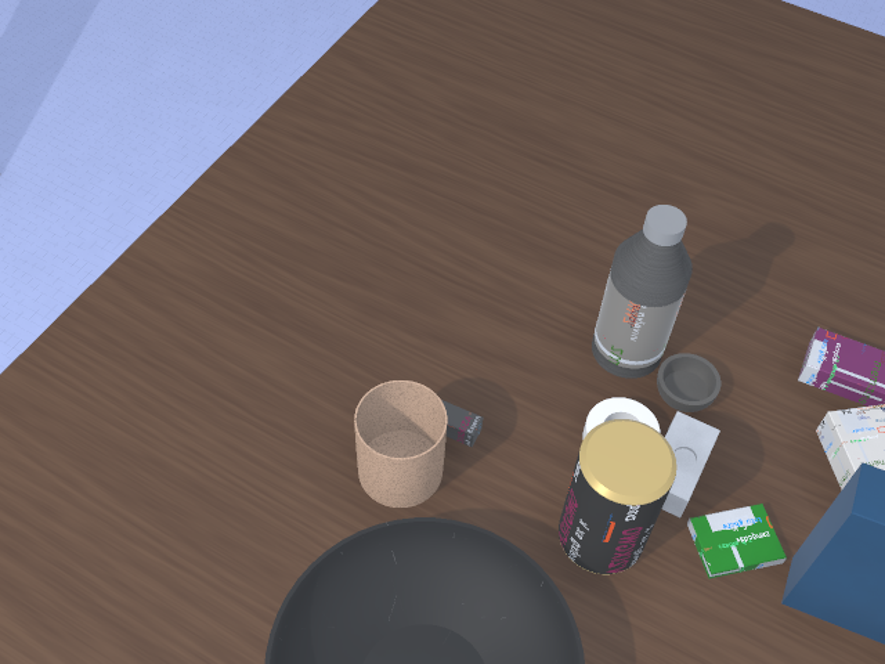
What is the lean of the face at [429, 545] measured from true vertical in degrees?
~38 deg

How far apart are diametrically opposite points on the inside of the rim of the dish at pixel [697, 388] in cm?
~4 cm

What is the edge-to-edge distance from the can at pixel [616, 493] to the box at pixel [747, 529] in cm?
~4 cm

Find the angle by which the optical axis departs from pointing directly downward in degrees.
~36 deg

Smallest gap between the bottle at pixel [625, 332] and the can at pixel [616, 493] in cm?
~12 cm

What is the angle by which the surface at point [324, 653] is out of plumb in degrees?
~58 deg

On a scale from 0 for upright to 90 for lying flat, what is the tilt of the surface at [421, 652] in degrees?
~90 deg

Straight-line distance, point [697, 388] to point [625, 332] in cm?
~9 cm

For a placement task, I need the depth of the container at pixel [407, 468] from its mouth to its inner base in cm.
~7 cm

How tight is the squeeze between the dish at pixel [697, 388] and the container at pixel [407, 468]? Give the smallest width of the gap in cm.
~19 cm

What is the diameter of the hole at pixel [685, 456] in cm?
~2 cm

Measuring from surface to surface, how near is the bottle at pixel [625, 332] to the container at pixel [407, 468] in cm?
~16 cm

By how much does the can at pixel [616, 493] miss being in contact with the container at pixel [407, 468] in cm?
~10 cm

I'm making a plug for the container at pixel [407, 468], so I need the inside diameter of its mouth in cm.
~7 cm

